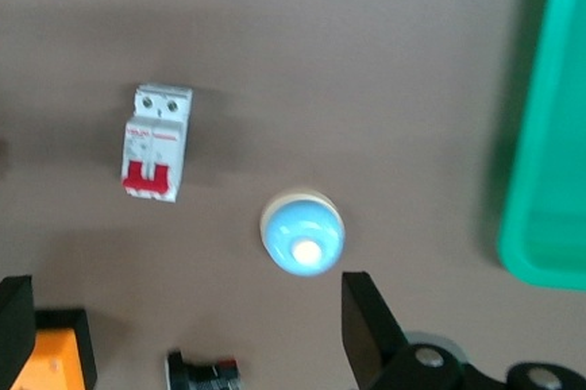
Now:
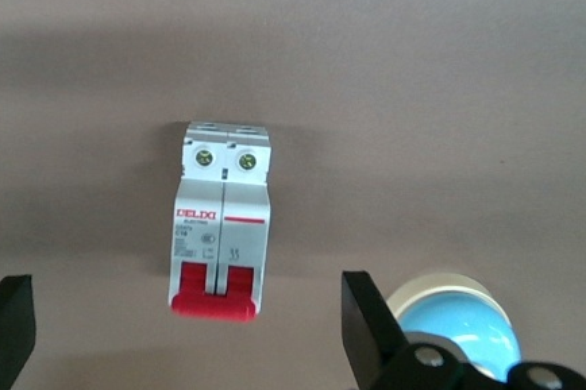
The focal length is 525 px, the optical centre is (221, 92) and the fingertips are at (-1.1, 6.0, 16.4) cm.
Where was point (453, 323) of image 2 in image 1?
[304, 217]
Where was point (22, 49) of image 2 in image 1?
[42, 29]
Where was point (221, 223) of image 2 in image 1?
[152, 138]
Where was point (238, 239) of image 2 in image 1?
[161, 148]
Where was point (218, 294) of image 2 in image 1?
[148, 180]
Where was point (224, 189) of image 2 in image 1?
[158, 122]
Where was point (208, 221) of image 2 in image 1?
[145, 137]
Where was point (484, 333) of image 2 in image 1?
[324, 226]
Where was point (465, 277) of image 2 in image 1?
[317, 192]
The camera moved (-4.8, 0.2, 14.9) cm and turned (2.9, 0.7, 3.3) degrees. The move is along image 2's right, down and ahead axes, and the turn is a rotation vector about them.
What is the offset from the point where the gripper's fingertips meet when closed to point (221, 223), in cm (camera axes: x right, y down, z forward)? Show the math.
In image 1: (152, 138)
Lens distortion: small
Corrected for the turn = (152, 138) rotated by (-2.9, -0.7, -3.3) degrees = (149, 169)
Shift in x = 149 − 221 = -72 px
Pixels from centre = 149 − 221 = -72 px
Depth = (focal length × move right − pixels from centre × move ahead) / shift = (525 × (-4.8) − (-72) × 14.9) / (-72) = (-2520 − (-1072.8)) / (-72) = -1447.2 / (-72) = 20.1 cm
Right of the camera = (x − centre x) × depth / focal length = (221 − 221) × 20.1 / 525 = 0.0 cm
Down from the camera = (y − centre y) × depth / focal length = (223 − 92) × 20.1 / 525 = 5.0 cm
Offset = (right, down, depth) − fingertips = (0.0, 5.0, 20.1) − (-1.1, 6.0, 16.4) = (1.1, -1.0, 3.7) cm
Between the fingers? no
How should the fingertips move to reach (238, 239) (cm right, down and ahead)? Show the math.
In image 1: (161, 148)
Lens distortion: small
Corrected for the turn = (161, 148) rotated by (-2.9, -0.7, -3.3) degrees = (158, 179)
Shift in x = 158 − 238 = -80 px
Pixels from centre = 158 − 221 = -63 px
Depth = (focal length × move right − pixels from centre × move ahead) / shift = (525 × (-4.8) − (-63) × 14.9) / (-80) = (-2520 − (-938.7)) / (-80) = -1581.3 / (-80) = 19.8 cm
Right of the camera = (x − centre x) × depth / focal length = (238 − 221) × 19.8 / 525 = 0.6 cm
Down from the camera = (y − centre y) × depth / focal length = (239 − 92) × 19.8 / 525 = 5.5 cm
Offset = (right, down, depth) − fingertips = (0.6, 5.5, 19.8) − (-1.1, 6.0, 16.4) = (1.7, -0.5, 3.4) cm
Between the fingers? no
